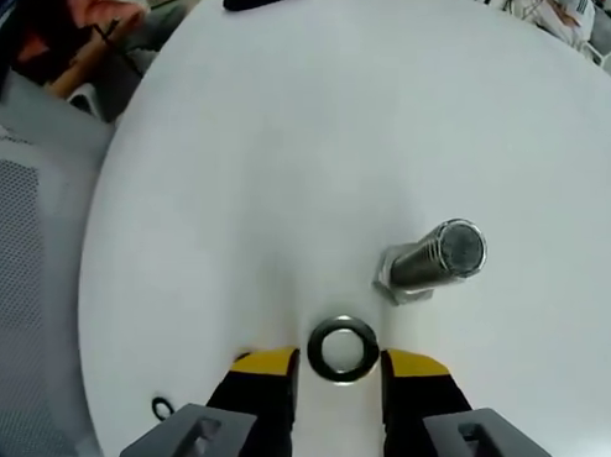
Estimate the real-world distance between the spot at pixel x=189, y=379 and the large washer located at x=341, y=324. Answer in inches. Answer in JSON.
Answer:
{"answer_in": 3.6}
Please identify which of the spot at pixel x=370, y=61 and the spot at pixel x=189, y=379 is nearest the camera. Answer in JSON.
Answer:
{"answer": "spot at pixel x=189, y=379"}
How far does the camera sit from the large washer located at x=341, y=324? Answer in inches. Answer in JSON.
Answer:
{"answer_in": 4.8}
